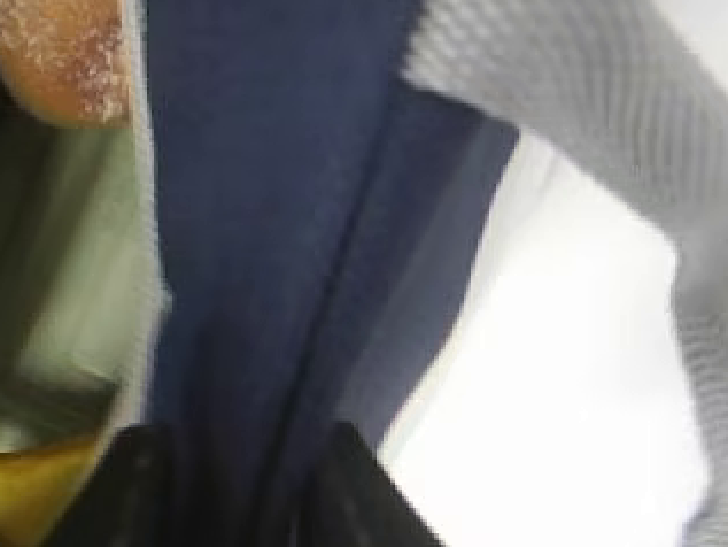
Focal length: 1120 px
[request] I'd like to know how much farther the surface at column 421, row 456 is than the surface at column 322, row 424 from where the camera is. Answer in centimeters. No need to be exact.
[reply] 21 cm farther.
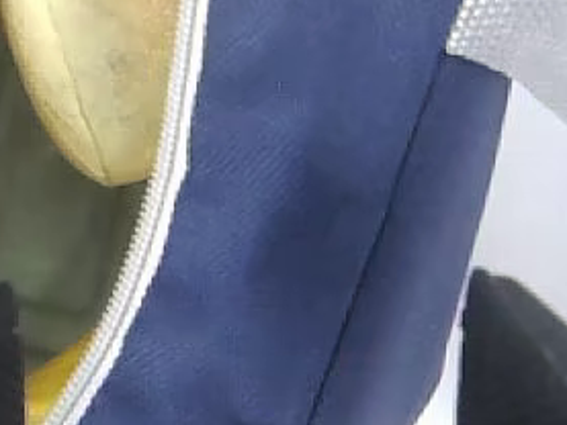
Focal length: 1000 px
[request] I'd like to know how much farther the pale green lunch box @ column 7, row 201 is than the surface at column 424, row 250 from where the camera is. Answer in centimeters. No need to be exact.
[reply] 13 cm farther.
